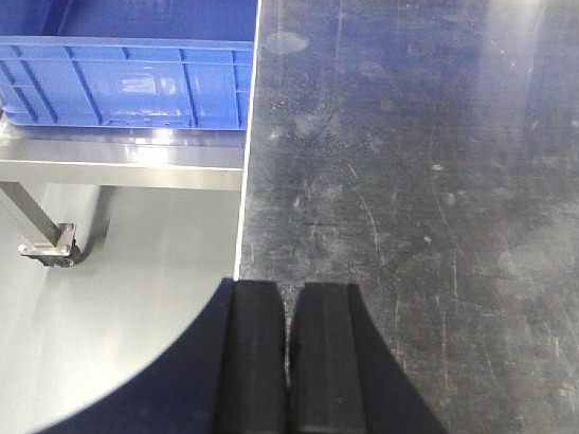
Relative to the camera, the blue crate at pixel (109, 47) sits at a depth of 60.8 centimetres.
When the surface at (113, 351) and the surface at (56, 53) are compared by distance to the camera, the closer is the surface at (56, 53).
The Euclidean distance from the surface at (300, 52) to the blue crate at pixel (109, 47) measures 39.6 centimetres.
